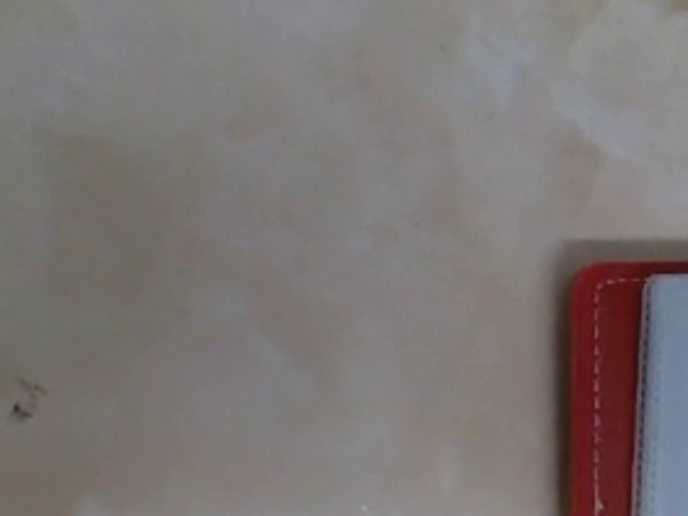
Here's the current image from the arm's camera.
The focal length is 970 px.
(1) How far into the scene is the surface at (493, 514), counting from the camera, in mm?
Solution: 158
(2) Check which of the surface at (486, 206) and the surface at (47, 255) is farther from the camera.
Solution: surface at (486, 206)
(3) How much distance lies between the surface at (486, 206) and the surface at (681, 79), point to point, in mm?
Solution: 50
(4) What depth would a depth sensor at the camera report for the surface at (681, 79), in mm?
Solution: 180
(5) Between the surface at (370, 412) and the surface at (47, 255), how far is it, in mm?
Solution: 54
(6) Give the depth of the surface at (370, 412) relative to the camera. In mm, please.
Solution: 146
